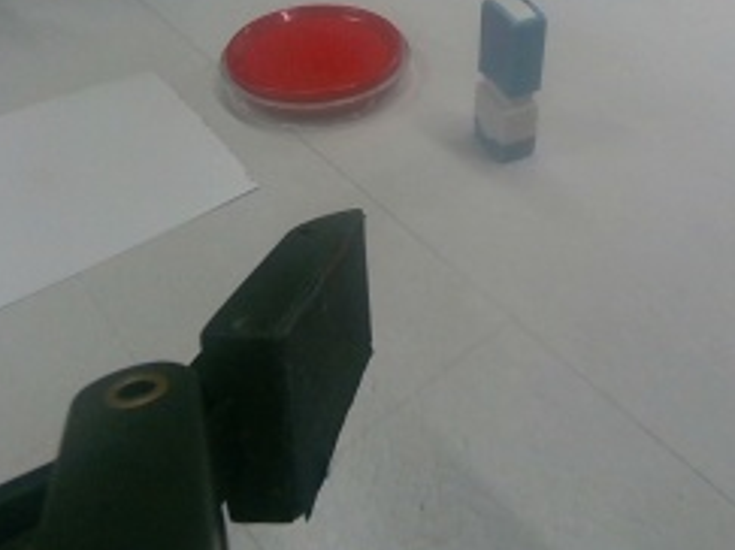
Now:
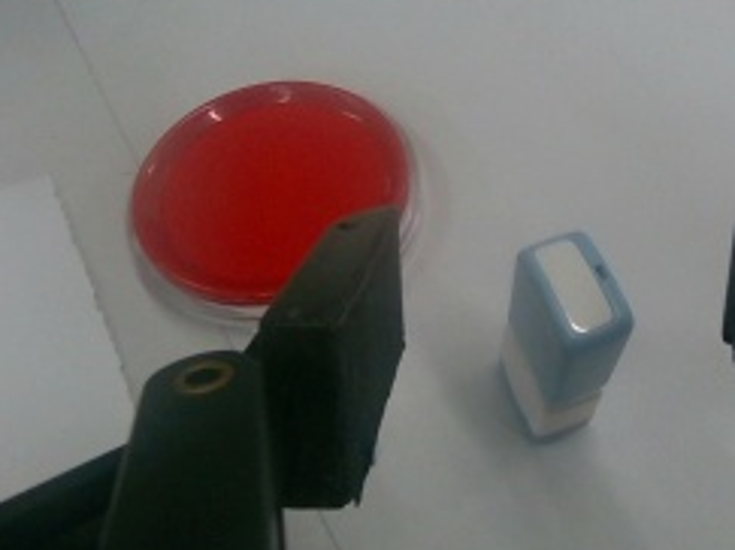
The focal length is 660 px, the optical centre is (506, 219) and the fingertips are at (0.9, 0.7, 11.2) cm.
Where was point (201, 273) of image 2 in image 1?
[278, 91]
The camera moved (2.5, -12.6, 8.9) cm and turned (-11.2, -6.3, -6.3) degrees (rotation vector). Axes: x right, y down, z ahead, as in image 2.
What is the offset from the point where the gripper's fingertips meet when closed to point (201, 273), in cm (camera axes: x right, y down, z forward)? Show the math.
In image 1: (278, 91)
Lens distortion: small
Without the rotation = (278, 91) rotated by (11.2, 6.3, 6.3) degrees = (368, -65)
Disparity in y = -65 - 273 = -338 px
Pixels from centre = -65 - 219 = -284 px
Depth = (focal length · move down - pixels from centre · move ahead) / disparity = (660 · (-12.6) - (-284) · 8.9) / (-338) = (-8316 - (-2527.6)) / (-338) = -5788.4 / (-338) = 17.1 cm
Right of the camera = (x - centre x) · depth / focal length = (201 - 506) · 17.1 / 660 = -7.9 cm
Down from the camera = (y - centre y) · depth / focal length = (273 - 219) · 17.1 / 660 = 1.4 cm
Offset = (right, down, depth) - fingertips = (-7.9, 1.4, 17.1) - (0.9, 0.7, 11.2) = (-8.8, 0.7, 5.9) cm
If I closed now, would that point be between the fingertips? no
